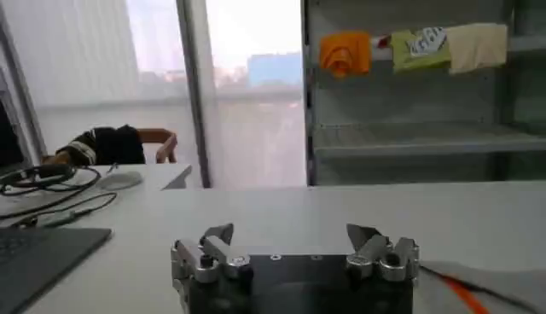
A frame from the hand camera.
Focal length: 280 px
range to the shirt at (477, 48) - 98.3 centimetres
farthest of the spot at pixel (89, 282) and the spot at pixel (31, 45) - The spot at pixel (31, 45)
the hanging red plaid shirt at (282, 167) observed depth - Not in this picture
